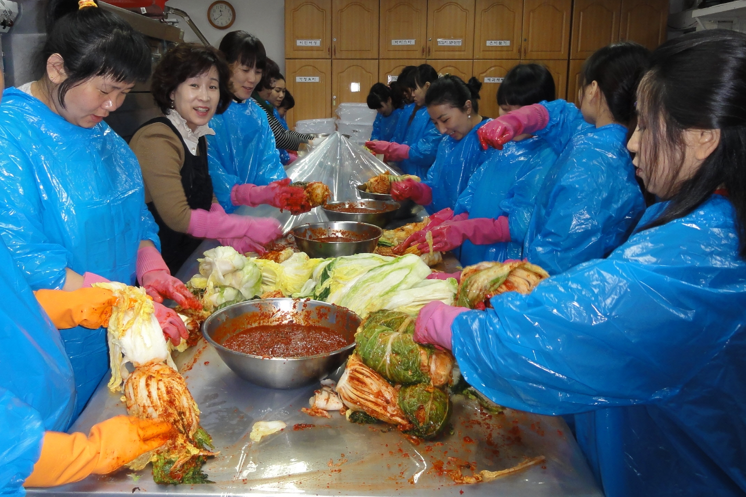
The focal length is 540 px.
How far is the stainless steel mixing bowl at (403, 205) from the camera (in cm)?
356.3
